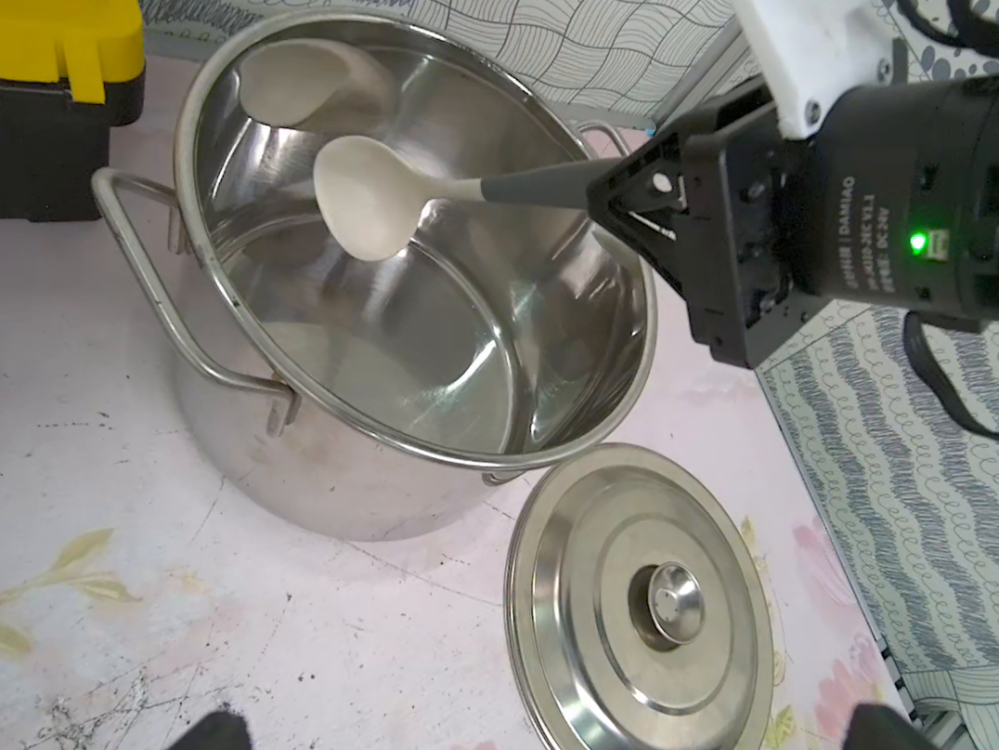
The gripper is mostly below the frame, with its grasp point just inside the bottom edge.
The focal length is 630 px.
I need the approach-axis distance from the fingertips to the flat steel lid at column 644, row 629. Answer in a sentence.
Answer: Projected onto the approach axis, the distance from the fingertips to the flat steel lid at column 644, row 629 comes to 0.285 metres.
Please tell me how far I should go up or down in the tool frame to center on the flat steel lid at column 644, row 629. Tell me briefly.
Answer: Go 0.279 metres down.
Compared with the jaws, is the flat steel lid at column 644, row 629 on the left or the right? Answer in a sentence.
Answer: The lateral correction needed for the flat steel lid at column 644, row 629 is to the right.
